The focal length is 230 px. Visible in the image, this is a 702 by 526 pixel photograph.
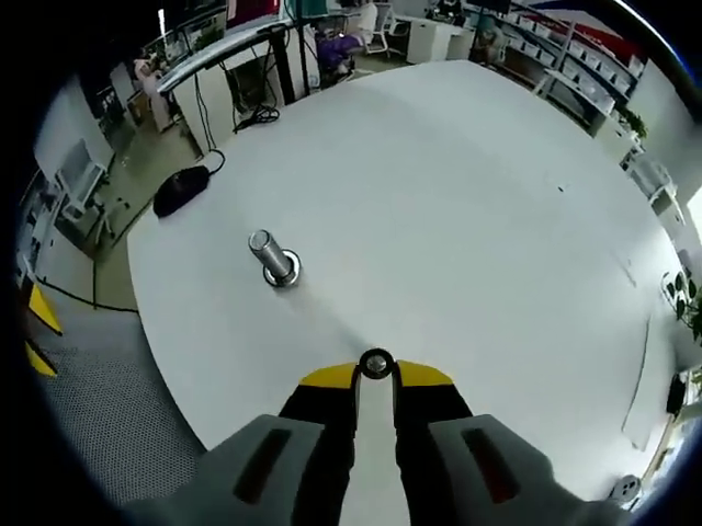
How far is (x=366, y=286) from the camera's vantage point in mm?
208

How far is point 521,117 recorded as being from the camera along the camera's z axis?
14.98 inches

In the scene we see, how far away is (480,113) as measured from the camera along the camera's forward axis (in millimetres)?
361

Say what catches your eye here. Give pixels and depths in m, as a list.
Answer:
- black mouse (177,193): 0.242 m
- small dark washer (376,354): 0.123 m

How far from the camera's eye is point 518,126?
355 millimetres

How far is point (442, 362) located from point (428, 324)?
3.6cm

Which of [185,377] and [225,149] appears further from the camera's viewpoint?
[225,149]

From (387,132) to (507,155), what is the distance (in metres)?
0.203

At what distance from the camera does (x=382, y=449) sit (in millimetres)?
145

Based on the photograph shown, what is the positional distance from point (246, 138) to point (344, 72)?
2.388 meters

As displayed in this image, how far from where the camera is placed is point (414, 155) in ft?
0.937

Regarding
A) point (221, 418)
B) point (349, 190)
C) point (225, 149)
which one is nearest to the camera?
point (221, 418)

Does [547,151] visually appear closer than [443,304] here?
No

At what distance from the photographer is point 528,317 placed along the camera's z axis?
19.2 centimetres

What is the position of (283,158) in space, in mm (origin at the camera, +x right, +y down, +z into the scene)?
(-116, -143, 285)

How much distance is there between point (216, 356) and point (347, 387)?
0.561 ft

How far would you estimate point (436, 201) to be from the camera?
0.251 metres

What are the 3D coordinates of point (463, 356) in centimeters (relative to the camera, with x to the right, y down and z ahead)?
(8.6, 8.5, 17.9)
